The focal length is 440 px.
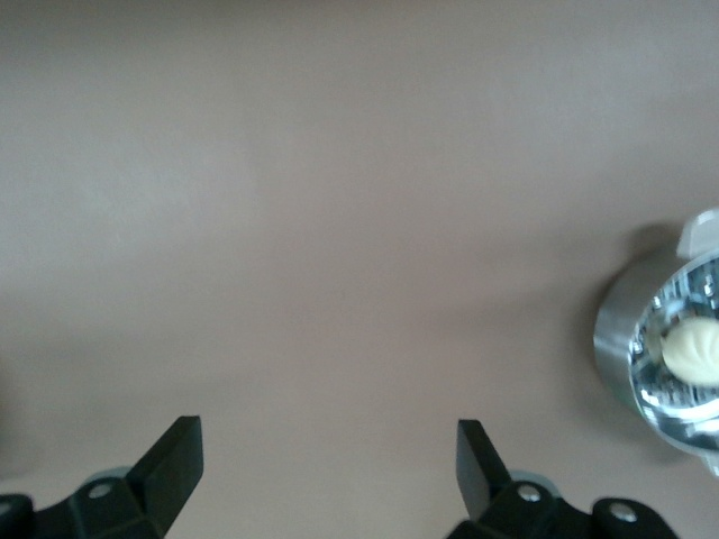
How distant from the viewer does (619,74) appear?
48.6cm

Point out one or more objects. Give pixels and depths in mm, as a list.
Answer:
- white bun [694, 348]: 500 mm

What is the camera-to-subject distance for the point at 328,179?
507 mm

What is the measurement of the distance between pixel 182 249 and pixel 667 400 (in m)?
0.639

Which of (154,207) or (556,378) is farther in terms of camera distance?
(556,378)

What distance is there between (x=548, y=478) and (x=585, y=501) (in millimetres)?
64

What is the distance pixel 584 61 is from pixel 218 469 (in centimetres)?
67.4

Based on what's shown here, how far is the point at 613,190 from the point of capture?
1.670 ft

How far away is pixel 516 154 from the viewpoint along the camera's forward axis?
0.502 meters

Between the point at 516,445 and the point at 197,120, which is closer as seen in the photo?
the point at 197,120

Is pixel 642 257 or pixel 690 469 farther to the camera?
pixel 690 469

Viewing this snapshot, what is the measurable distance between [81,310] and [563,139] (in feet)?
2.022

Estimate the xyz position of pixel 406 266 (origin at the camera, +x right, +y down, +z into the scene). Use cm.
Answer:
(5.3, -0.5, 52.5)

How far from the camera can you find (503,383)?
0.553 meters

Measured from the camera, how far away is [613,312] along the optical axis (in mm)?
502

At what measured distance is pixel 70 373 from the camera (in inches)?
21.71

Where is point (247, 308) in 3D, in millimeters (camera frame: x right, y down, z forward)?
(-141, 45, 534)

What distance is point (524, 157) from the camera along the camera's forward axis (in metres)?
0.502
